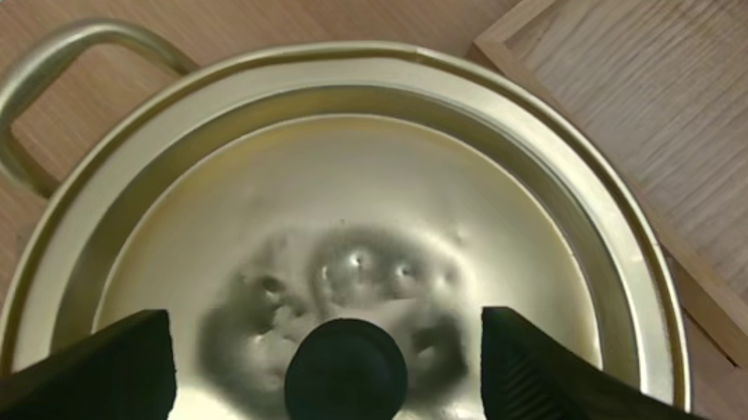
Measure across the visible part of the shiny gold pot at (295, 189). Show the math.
Actual size ≈ 16.4 cm
Edges: (16, 276), (669, 276)
Apparent size = 669 − 16 = 653 px
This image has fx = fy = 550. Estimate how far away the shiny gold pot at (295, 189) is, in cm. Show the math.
Depth = focal length × actual size / apparent size = 550 × 16.4 / 653 = 13.8 cm
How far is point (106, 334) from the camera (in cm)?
9.8
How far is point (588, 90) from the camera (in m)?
0.21
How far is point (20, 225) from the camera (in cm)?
21.0
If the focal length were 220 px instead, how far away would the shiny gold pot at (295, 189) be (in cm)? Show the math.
Depth = focal length × actual size / apparent size = 220 × 16.4 / 653 = 5.5 cm
